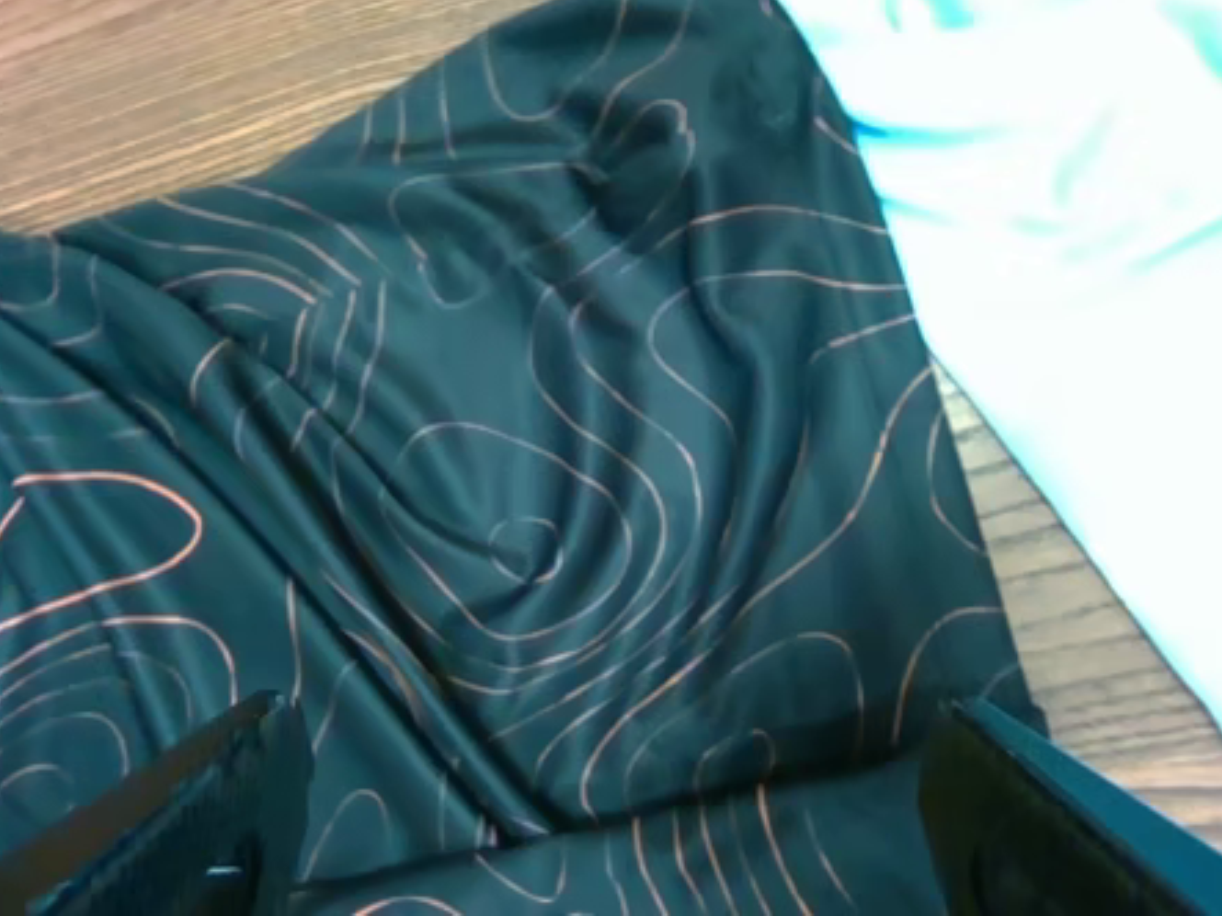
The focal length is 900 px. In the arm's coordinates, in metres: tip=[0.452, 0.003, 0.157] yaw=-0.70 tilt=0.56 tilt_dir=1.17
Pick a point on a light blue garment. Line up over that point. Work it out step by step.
Light blue garment: at (1176, 106)
Where the gripper would land: (718, 598)
Error right in the image ≈ 0.111 m
Error up in the image ≈ 0.120 m
Image right, in the arm's axes = (cos(yaw), sin(yaw)) = (cos(-0.70), sin(-0.70)) = (0.765, -0.644)
Image up, in the arm's axes = (-sin(yaw), cos(yaw)) = (0.644, 0.765)
Move = error right · image right + error up · image up = 0.111 · (0.765, -0.644) + 0.120 · (0.644, 0.765) = (0.162, 0.020) m
Goal = tip + move = (0.452, 0.003) + (0.162, 0.020) = (0.614, 0.023) m
Distance to move = √(0.162² + 0.020²) = 0.163 m
Already lined up (within 0.02 m)? 0.163 ≥ 0.02, so no
